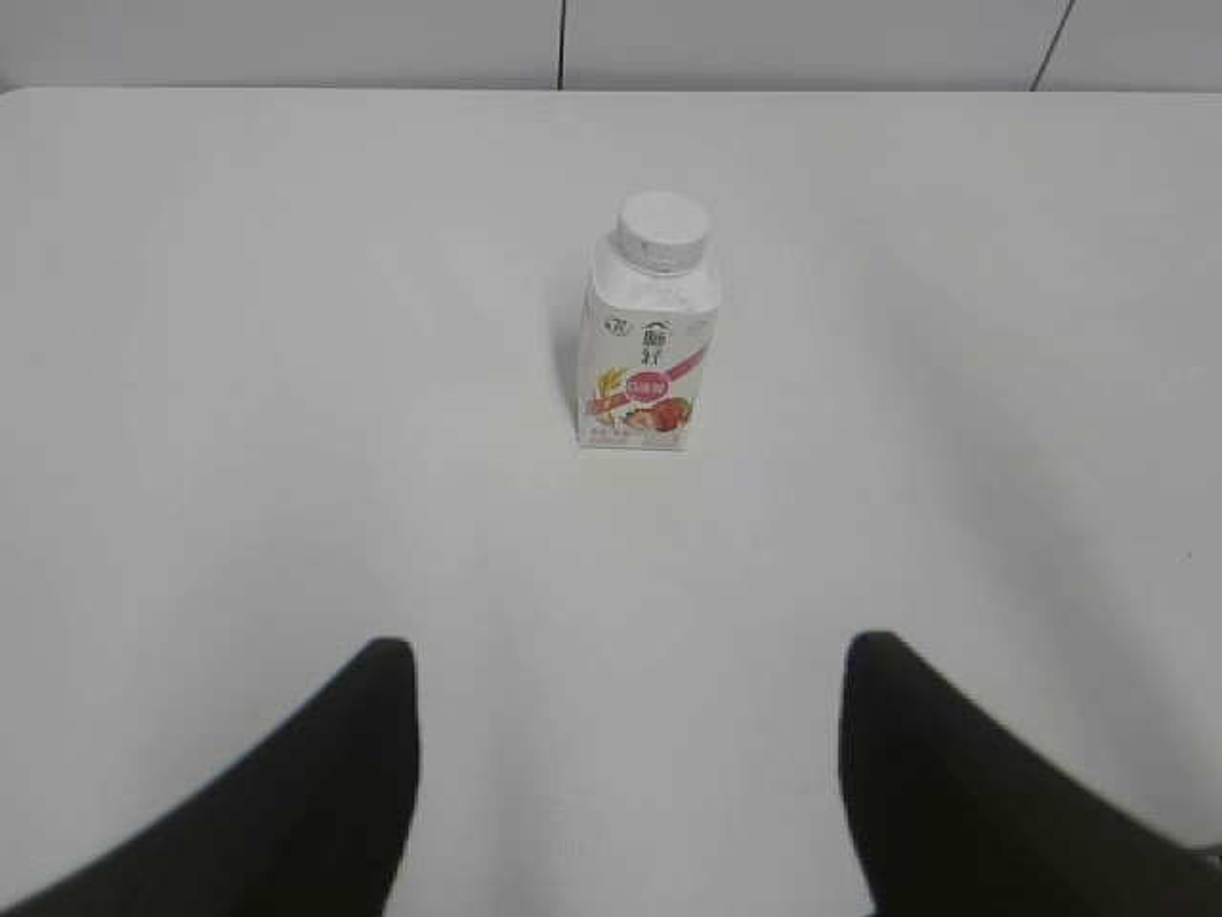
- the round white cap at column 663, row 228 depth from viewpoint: 39.7 cm
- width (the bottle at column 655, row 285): 5.8 cm
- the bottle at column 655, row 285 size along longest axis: 12.4 cm
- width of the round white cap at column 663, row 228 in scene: 3.7 cm
